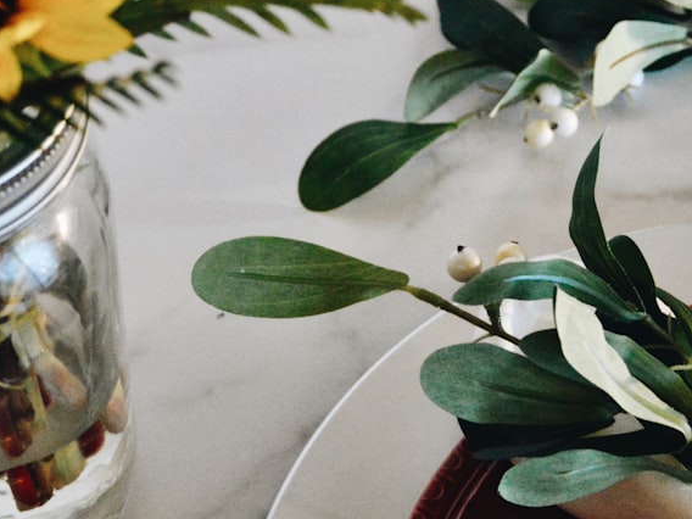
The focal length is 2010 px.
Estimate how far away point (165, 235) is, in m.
0.682
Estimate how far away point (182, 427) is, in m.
0.636
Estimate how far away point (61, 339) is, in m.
0.559
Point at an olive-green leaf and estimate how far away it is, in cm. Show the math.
Position in the image: (288, 278)
Endpoints: (193, 273), (407, 283)
Apparent size = sqrt((407 - 193)^2 + (283 - 273)^2) = 214 px
Physical size ≈ 6.1 cm
Distance from the camera = focal length * physical size / apparent size = 2010 * 6.1 / 214 = 57.3 cm
